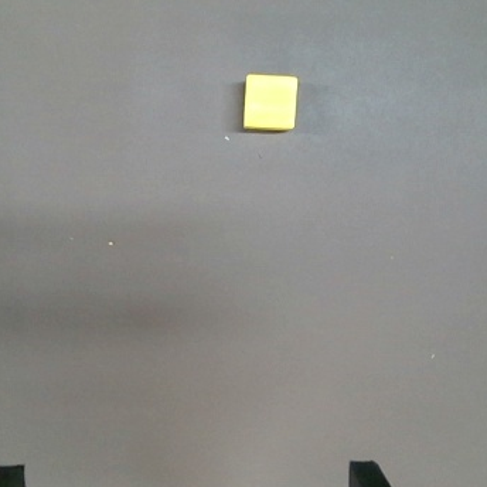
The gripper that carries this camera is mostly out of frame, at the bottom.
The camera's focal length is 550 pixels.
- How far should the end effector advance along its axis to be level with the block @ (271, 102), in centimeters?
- About 38.8cm.
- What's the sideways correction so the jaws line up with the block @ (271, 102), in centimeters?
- 6.0cm to the right.
